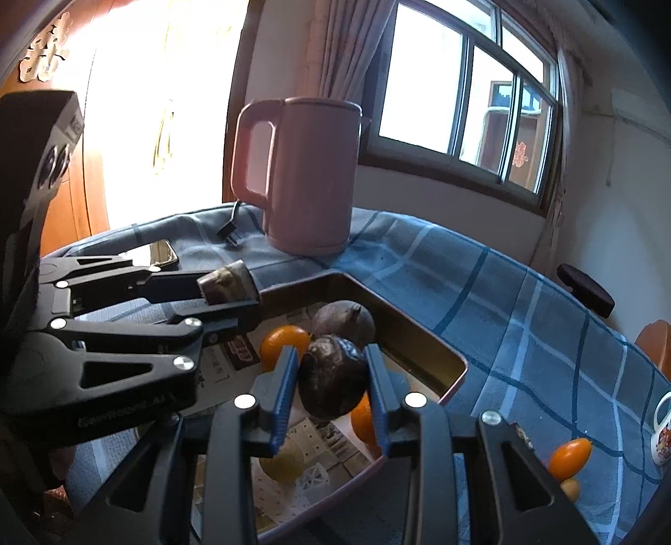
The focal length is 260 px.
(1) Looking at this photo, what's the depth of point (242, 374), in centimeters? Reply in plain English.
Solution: Estimated at 17.8 centimetres.
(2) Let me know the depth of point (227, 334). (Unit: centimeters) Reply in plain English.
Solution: 11.2 centimetres.
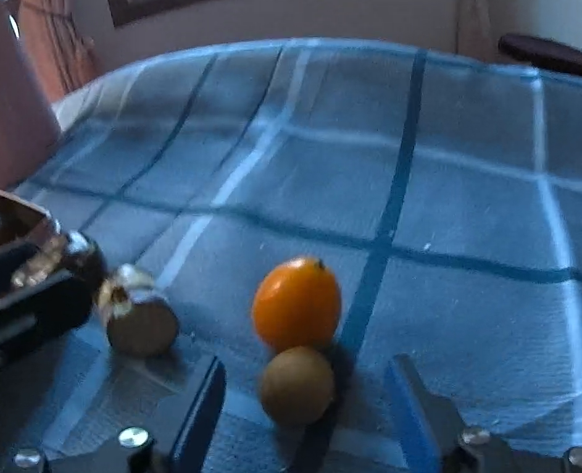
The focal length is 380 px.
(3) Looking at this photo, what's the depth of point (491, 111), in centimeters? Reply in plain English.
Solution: Estimated at 25.4 centimetres.
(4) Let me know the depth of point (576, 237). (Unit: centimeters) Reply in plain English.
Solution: 17.6 centimetres.
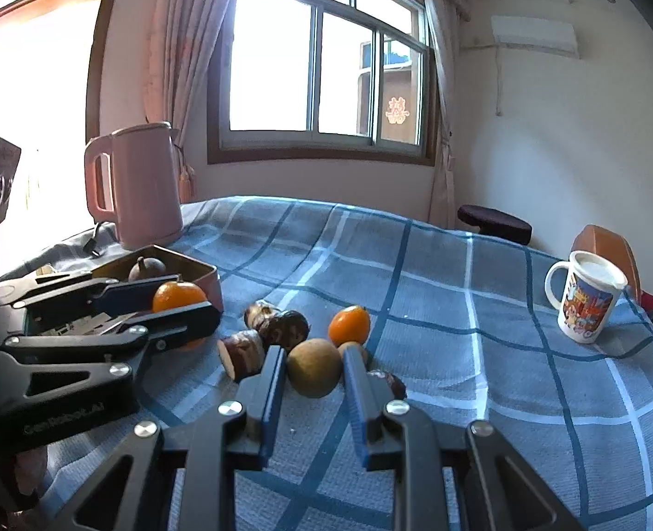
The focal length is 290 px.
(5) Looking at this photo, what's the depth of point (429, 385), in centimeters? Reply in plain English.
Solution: Estimated at 20.3 centimetres.
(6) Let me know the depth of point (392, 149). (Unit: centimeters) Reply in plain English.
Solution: 193.8 centimetres.
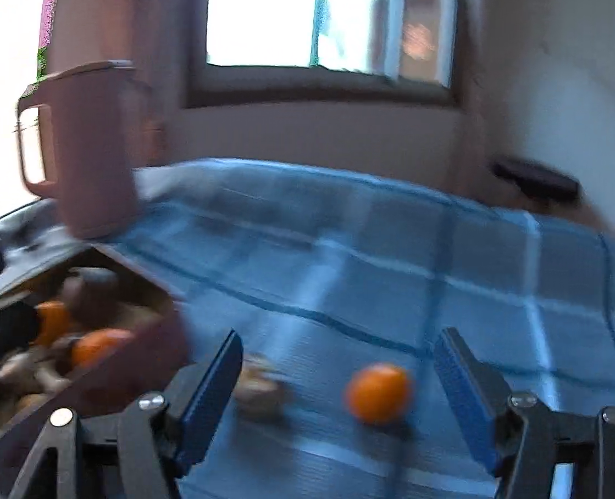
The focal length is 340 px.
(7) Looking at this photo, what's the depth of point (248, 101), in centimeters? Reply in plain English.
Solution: Estimated at 119.9 centimetres.
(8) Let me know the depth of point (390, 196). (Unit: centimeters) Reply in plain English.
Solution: 37.7 centimetres.
